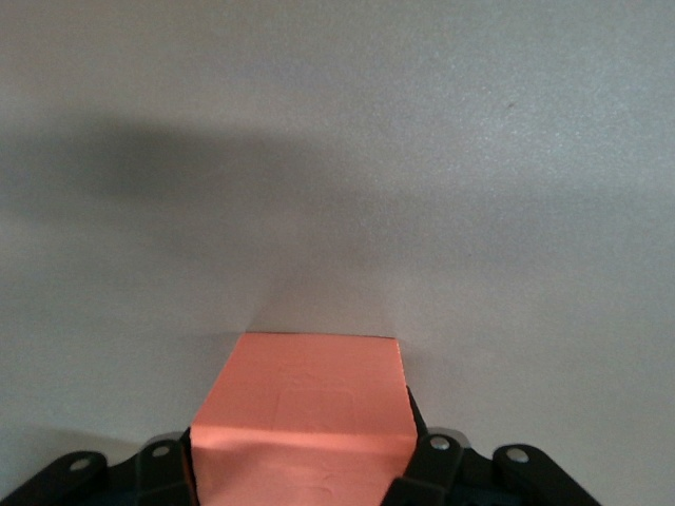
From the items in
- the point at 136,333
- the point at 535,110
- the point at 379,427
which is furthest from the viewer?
the point at 136,333

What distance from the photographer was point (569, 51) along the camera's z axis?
137 millimetres

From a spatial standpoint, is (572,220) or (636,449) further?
(636,449)

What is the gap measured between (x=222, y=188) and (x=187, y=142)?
0.78 inches

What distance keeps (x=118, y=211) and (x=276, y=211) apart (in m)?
0.060

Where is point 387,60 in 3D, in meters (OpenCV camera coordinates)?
(0.016, -0.066, 0.138)

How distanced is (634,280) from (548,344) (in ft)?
0.132

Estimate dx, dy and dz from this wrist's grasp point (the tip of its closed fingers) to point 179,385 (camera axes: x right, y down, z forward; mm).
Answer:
(-57, -5, 7)

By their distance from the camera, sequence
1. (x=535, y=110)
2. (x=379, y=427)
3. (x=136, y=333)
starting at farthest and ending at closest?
(x=136, y=333) > (x=535, y=110) > (x=379, y=427)

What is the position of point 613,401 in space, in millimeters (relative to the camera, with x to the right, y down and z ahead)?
(116, 62, 172)

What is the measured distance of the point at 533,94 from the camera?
0.140 m

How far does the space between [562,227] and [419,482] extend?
4.30 inches

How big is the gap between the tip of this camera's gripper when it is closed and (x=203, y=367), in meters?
0.048

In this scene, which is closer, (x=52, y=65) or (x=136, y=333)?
(x=52, y=65)

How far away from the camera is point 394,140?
5.69 inches

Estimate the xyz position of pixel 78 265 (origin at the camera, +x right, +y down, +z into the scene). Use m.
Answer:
(-0.102, 0.004, 0.158)

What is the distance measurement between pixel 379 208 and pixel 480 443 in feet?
0.373

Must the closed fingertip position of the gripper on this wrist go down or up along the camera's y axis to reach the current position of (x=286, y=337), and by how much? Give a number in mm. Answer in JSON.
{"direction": "up", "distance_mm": 26}

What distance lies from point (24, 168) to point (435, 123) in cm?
15.0

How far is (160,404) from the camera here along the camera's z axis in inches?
6.84

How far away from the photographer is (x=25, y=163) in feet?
0.484

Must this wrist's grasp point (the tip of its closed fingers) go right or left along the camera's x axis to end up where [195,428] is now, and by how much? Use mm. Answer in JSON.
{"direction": "left", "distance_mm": 31}

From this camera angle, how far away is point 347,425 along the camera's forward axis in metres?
0.121

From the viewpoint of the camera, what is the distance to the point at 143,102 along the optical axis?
14.2cm

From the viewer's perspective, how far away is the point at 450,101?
0.141m

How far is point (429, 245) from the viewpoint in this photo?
15.4 centimetres

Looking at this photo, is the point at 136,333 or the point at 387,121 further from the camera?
the point at 136,333
